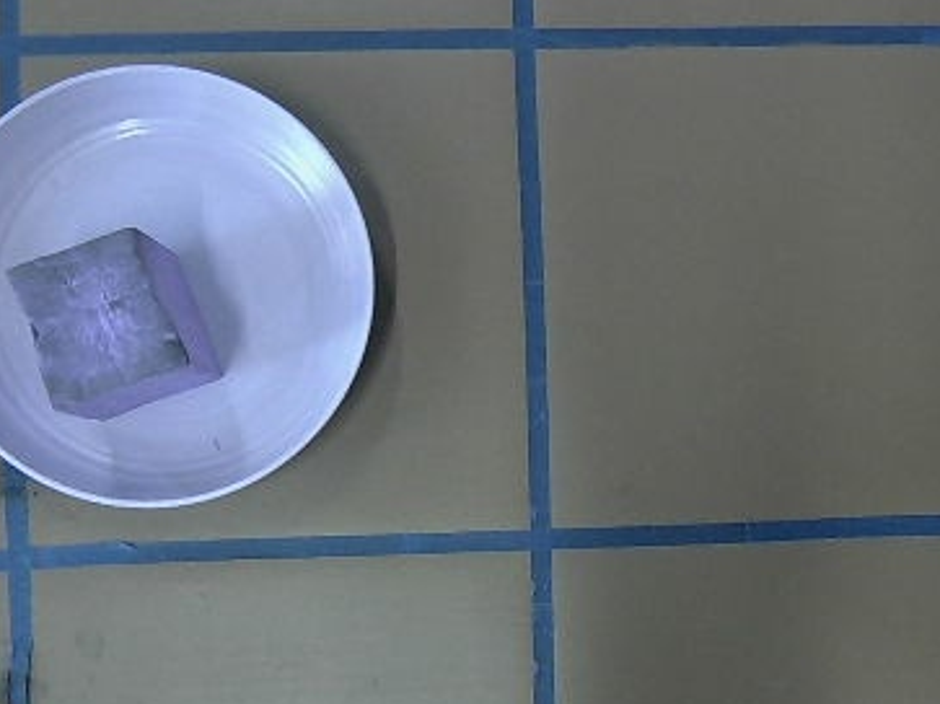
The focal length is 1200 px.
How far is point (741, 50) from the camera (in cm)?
57.5
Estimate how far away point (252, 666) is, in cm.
55.6
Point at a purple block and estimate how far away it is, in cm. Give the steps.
Location: (112, 311)
Edges: (86, 242), (142, 403)
Apparent size = sqrt((142 - 86)**2 + (403 - 242)**2) = 170 px
Real size ~ 7.0 cm
Depth = focal length * real size / apparent size = 1200 * 7.0 / 170 = 49.4 cm
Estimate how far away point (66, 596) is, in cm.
55.3
